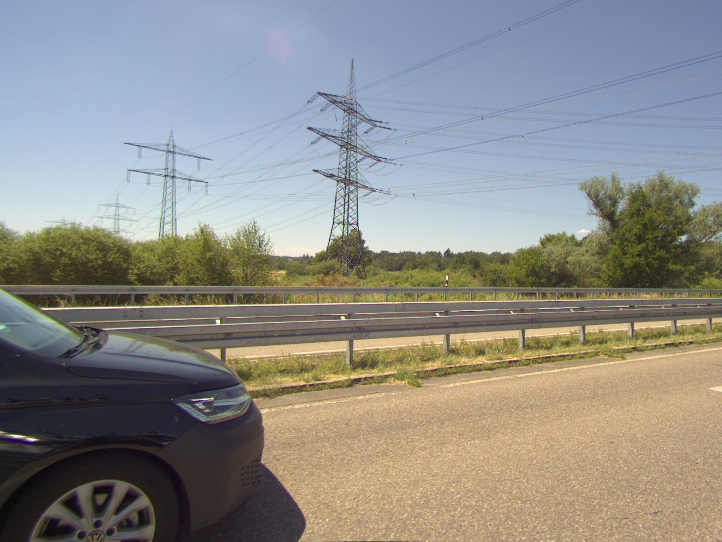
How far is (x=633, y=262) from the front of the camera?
49.5 metres

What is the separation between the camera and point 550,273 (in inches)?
2159

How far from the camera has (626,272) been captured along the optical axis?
5078 cm

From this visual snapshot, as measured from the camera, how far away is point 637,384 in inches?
241

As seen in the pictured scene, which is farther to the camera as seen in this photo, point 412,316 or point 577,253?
point 577,253

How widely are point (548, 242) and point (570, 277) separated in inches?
217

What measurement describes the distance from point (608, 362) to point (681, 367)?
117 centimetres

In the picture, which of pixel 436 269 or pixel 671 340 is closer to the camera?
pixel 671 340

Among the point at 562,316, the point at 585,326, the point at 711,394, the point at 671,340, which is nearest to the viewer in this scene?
the point at 711,394

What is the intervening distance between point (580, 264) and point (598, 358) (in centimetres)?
4984

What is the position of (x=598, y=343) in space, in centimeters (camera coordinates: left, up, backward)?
(-502, -145, -909)

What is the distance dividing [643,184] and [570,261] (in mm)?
13907

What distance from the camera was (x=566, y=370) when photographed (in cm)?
693

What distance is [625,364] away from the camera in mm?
7487

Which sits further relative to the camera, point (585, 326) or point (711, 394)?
point (585, 326)

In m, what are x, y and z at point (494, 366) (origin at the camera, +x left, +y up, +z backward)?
(-2.27, -1.52, -7.27)

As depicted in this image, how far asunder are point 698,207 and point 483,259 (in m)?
26.0

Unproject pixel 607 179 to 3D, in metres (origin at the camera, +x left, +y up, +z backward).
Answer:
(-33.11, 11.54, -57.75)

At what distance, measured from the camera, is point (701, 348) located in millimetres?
9293

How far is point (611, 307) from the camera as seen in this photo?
36.5 feet

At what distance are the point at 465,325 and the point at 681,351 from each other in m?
4.82

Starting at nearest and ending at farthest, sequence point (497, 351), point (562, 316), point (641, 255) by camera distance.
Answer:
point (497, 351) < point (562, 316) < point (641, 255)

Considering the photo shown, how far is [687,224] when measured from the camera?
5080 centimetres
